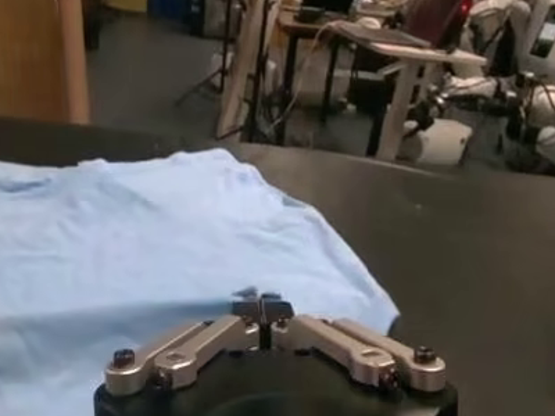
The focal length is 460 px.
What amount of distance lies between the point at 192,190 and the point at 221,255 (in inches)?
4.14

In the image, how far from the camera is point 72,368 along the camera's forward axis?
0.761ft

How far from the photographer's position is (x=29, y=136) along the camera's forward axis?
1.570 feet

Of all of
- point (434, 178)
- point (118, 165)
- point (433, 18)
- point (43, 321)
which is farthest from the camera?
point (433, 18)

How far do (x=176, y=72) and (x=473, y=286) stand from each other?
13.234 ft

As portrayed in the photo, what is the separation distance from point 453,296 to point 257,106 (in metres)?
1.977

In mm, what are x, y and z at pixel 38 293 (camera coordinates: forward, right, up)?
(274, -150, -54)

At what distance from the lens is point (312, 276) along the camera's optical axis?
1.090ft

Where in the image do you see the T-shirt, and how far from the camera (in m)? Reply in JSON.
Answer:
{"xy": [68, 241], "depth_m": 0.324}

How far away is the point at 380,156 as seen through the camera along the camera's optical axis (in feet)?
5.650

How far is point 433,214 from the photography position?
45.2 cm

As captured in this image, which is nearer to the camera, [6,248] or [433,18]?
[6,248]

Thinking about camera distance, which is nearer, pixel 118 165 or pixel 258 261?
pixel 258 261

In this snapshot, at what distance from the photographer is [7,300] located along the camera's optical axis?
0.866ft

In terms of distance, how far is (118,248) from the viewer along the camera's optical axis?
1.073 feet

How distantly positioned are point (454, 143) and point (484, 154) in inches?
21.27

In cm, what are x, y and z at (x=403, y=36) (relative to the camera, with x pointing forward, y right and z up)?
(163.0, 43.7, 60.1)

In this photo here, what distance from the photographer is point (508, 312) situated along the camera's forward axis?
33.6cm
